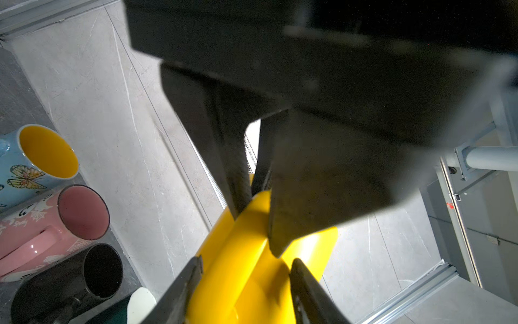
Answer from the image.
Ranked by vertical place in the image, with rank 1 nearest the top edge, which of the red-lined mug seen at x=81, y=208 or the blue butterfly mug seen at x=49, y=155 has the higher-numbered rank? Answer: the red-lined mug
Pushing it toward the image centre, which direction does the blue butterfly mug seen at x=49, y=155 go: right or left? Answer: right
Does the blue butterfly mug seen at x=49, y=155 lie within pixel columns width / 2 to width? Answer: no
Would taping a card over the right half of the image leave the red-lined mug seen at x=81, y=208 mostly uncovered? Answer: yes
